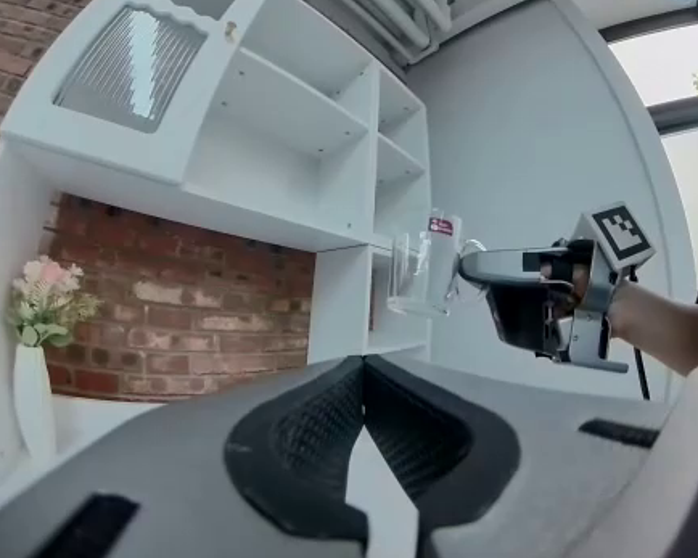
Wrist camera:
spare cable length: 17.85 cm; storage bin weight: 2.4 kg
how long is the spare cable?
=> 17.85 cm
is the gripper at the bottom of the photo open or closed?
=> it looks closed, with its fingers meeting at the tips.
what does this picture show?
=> a hand-held gripper device is holding up a clear glass mug near a white shelf unit, with a brick wall and a vase of flowers to the left and another gripper's dark fingers in the foreground.
What is the distance between the camera and the cup @ (420, 267) (centimeters)?
=> approximately 23.6 centimetres
